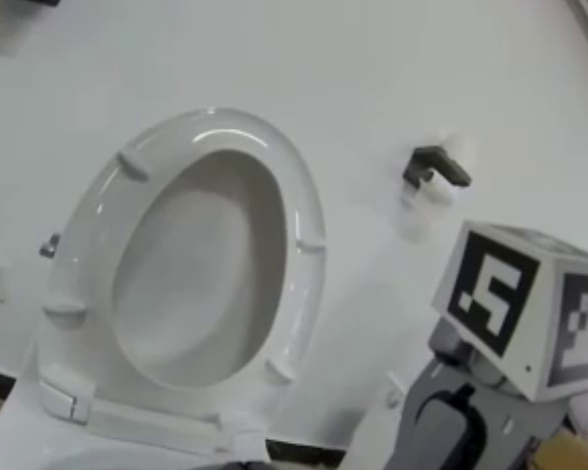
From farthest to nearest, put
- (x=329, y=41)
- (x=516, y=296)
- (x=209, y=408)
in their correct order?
(x=329, y=41), (x=209, y=408), (x=516, y=296)

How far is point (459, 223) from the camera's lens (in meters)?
1.035

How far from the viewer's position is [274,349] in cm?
40.0

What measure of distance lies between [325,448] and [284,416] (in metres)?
0.276

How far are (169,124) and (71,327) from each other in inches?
10.96

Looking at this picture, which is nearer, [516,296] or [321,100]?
[516,296]

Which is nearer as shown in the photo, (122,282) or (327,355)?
(122,282)

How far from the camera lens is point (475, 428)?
0.157 metres

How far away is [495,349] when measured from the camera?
140 mm

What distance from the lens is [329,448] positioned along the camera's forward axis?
3.227ft

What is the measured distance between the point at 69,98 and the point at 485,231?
0.775 metres

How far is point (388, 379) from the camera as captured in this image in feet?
2.617

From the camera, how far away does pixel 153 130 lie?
1.183 feet

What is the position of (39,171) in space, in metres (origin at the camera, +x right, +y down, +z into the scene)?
(-0.549, -0.177, 0.555)

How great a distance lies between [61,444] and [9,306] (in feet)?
1.779

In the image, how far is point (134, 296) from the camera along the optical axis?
36.6 centimetres

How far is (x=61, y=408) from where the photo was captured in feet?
0.828

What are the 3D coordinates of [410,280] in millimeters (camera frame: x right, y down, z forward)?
(381, 136, 987)

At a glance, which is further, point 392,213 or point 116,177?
point 392,213

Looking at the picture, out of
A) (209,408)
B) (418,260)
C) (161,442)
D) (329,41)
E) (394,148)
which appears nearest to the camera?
(161,442)

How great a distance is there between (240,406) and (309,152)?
24.54 inches

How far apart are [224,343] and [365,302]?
614 mm

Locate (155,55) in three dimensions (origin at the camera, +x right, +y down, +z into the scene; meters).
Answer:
(-0.289, -0.420, 0.630)
